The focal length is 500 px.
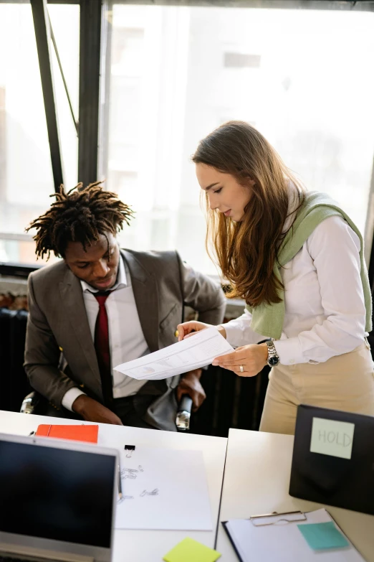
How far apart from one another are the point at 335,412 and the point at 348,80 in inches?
64.6

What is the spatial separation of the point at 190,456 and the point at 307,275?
1.88 ft

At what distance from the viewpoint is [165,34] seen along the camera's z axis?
2.29m

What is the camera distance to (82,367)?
191cm

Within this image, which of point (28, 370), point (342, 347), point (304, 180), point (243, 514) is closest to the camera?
point (243, 514)

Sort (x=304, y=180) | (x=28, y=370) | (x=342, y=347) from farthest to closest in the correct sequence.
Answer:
(x=304, y=180), (x=28, y=370), (x=342, y=347)

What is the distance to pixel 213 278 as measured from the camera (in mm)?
2576

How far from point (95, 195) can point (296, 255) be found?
904 mm

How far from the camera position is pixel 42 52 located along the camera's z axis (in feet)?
7.16

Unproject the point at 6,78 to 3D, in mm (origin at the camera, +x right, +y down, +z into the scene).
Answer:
(-872, -978, 2434)

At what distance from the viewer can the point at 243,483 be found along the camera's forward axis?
1211 millimetres

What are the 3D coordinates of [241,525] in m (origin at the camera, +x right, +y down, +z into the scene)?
(0.12, 0.52, 1.06)

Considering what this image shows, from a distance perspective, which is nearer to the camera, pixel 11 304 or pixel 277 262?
pixel 277 262

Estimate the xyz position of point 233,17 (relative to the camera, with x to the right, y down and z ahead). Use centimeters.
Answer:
(20, -116, 222)

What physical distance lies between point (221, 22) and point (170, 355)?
1623 millimetres

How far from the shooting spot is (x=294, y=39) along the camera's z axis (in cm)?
220

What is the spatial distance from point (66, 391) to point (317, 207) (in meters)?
1.11

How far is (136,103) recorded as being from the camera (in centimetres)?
239

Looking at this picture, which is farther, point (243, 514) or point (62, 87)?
point (62, 87)

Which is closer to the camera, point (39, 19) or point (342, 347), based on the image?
point (342, 347)

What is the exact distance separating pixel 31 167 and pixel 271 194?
1.60m

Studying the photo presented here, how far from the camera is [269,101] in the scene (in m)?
2.27

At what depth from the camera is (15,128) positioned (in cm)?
251
